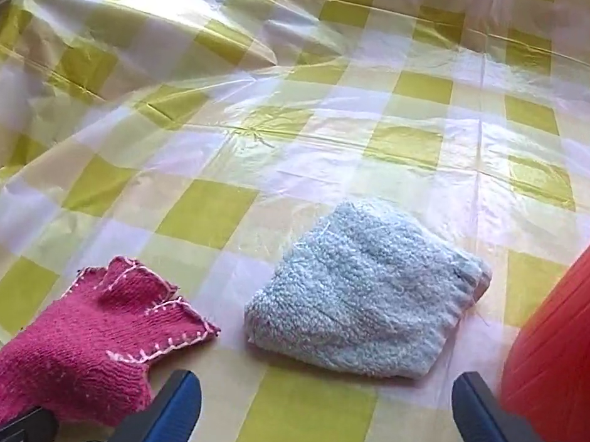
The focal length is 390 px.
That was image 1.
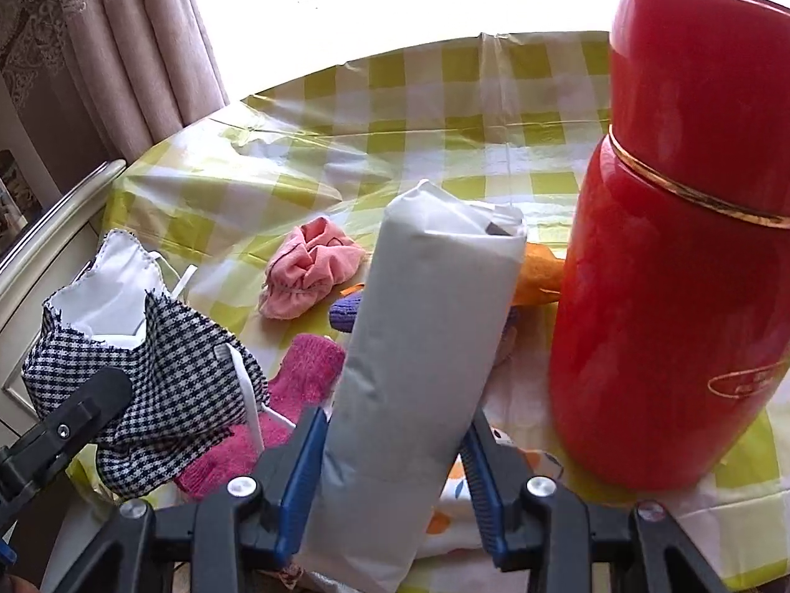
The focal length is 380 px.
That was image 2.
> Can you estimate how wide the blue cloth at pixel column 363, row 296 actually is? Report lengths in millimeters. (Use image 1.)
roughly 90 millimeters
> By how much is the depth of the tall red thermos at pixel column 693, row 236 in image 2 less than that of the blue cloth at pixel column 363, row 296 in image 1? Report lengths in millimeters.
90 millimeters
